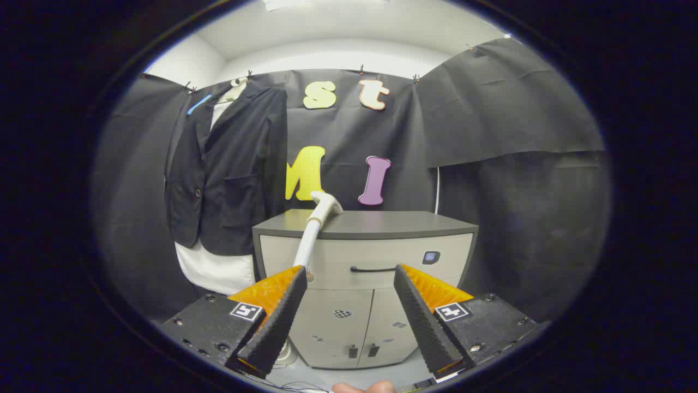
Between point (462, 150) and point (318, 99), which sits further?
point (318, 99)

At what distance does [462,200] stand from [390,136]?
57.3 centimetres

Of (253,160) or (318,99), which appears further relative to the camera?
(318,99)

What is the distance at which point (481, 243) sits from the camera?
642 mm

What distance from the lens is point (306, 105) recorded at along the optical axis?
2.857 feet

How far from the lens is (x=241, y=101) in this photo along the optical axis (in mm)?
397

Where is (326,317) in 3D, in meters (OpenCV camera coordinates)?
(-0.075, 0.372, 0.366)

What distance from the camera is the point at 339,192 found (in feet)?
3.090

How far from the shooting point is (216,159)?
1.238ft

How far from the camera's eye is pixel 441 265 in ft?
1.250

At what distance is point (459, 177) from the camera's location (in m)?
0.796

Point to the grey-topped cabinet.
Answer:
(414, 224)

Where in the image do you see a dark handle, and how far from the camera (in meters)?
(372, 269), 0.364 meters

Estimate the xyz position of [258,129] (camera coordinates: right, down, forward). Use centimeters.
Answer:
(-27.5, -22.7, 41.3)

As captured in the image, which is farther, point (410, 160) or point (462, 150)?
point (410, 160)

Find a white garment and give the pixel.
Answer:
[212,267]

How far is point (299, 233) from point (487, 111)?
2.744 feet

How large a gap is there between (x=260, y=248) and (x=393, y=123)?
993 millimetres

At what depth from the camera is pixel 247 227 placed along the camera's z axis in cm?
38.9

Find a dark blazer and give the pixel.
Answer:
(227, 169)

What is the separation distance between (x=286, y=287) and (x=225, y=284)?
468mm
